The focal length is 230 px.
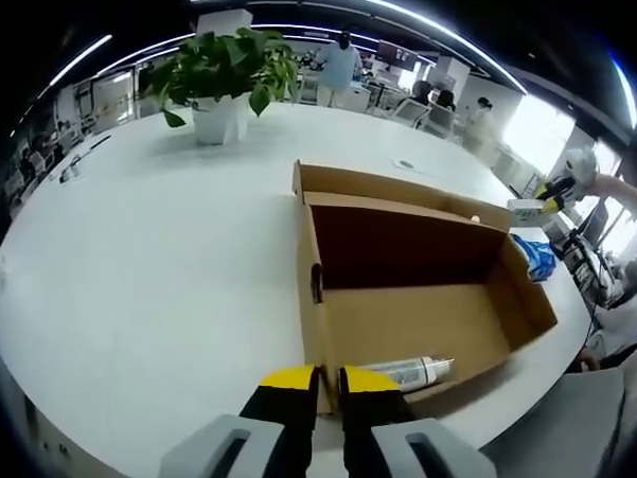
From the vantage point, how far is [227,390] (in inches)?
5.69

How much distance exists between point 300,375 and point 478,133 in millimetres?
3773

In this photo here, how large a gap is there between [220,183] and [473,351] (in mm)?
444

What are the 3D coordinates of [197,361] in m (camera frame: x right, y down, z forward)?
(-0.110, 0.106, 0.156)

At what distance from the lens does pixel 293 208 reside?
32.6 cm

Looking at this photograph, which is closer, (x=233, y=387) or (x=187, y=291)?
(x=233, y=387)

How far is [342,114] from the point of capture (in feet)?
2.746

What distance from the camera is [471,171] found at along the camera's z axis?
71.9 centimetres

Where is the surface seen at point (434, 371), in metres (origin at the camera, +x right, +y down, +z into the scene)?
(0.102, 0.115, 0.153)

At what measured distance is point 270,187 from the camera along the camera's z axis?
358 mm

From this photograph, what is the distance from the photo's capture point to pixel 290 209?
32.4 centimetres

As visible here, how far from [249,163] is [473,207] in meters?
0.421

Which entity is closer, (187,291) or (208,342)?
(208,342)

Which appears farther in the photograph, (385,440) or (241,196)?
(241,196)

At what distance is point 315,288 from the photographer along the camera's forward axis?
0.136 m

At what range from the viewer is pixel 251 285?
22.4 centimetres

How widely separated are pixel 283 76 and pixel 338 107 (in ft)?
7.860

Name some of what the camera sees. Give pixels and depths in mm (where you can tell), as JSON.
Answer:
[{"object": "box", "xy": [404, 294], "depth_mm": 240}, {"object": "plant", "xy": [223, 78]}, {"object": "spray can", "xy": [410, 370], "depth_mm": 150}]
